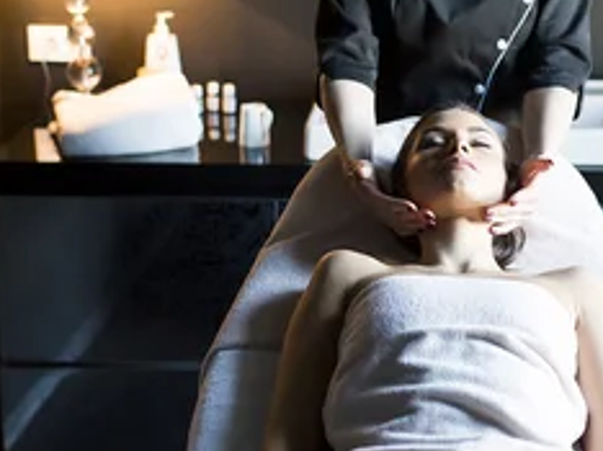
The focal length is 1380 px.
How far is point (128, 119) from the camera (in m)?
2.44
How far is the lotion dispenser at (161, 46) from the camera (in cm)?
273.4
